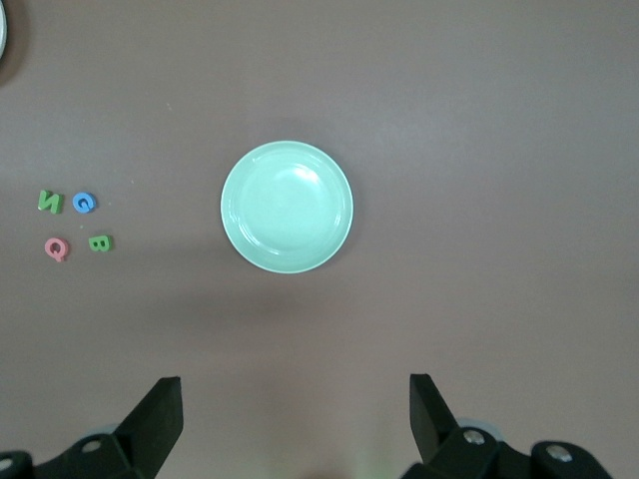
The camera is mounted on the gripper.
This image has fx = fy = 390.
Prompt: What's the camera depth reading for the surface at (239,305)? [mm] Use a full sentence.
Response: From the lens, the surface at (239,305) is about 628 mm away.

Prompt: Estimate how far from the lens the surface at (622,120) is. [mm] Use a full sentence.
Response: In this image, the depth of the surface at (622,120) is roughly 576 mm.

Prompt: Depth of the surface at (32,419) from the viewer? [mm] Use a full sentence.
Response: The depth of the surface at (32,419) is 664 mm.

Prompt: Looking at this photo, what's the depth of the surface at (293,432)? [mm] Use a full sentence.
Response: The surface at (293,432) lies at roughly 660 mm from the camera.

